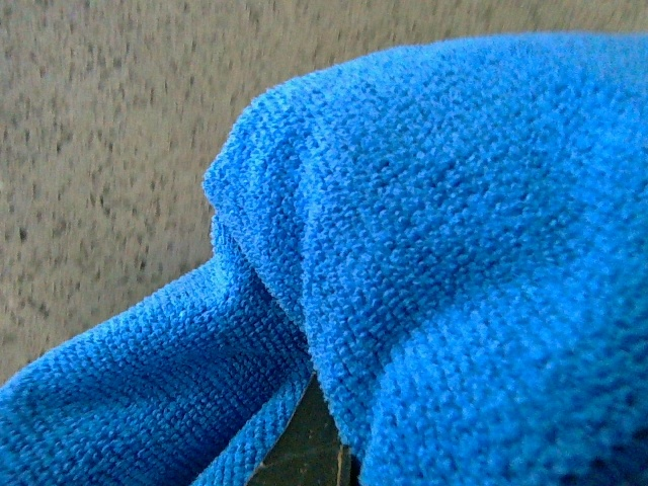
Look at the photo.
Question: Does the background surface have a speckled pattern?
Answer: Yes, it does.

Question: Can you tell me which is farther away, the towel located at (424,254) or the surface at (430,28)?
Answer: the surface at (430,28)

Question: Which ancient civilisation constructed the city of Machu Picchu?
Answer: The Inca civilisation.

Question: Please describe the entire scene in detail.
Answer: A bright blue cloth with a textured, looped surface fills much of the view, bunched into folds. Behind it is a brownish-grey surface with darker speckles. A small dark object is partly visible at the bottom edge, between the folds.

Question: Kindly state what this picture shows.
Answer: The picture shows a close view of a folded blue textured cloth against a speckled brownish-grey surface.

